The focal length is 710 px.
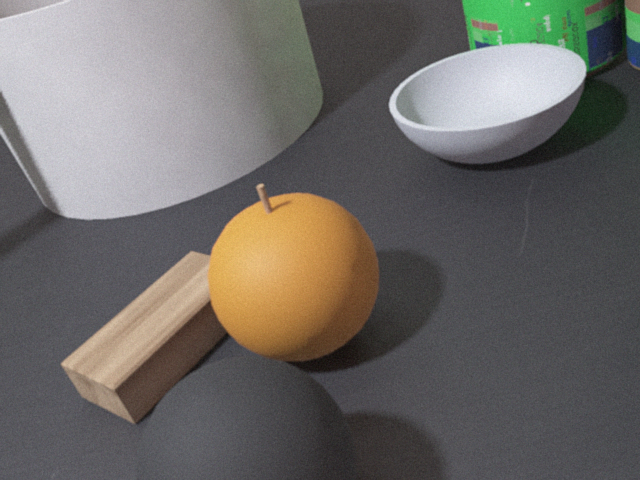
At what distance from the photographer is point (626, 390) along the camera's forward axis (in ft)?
0.681

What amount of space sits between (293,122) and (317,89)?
4.2cm

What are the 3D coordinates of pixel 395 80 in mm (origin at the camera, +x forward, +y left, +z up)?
(445, -47, 99)

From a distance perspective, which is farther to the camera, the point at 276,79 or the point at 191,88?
the point at 276,79

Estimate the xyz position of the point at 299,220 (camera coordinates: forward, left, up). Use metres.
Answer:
(0.231, 0.007, 0.006)

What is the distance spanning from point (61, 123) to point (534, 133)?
231 millimetres

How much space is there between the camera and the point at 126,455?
24.2cm

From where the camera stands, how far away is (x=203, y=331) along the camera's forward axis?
271mm

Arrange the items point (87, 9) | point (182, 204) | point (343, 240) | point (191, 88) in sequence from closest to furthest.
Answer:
1. point (343, 240)
2. point (87, 9)
3. point (191, 88)
4. point (182, 204)

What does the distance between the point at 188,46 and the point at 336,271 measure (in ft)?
0.581

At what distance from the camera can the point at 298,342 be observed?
0.756 ft

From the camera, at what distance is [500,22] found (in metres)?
0.365

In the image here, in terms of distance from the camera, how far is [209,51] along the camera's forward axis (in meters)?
0.357

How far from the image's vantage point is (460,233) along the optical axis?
0.294m

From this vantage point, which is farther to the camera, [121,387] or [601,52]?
[601,52]

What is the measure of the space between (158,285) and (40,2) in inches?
11.46

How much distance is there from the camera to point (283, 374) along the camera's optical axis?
17.8 cm
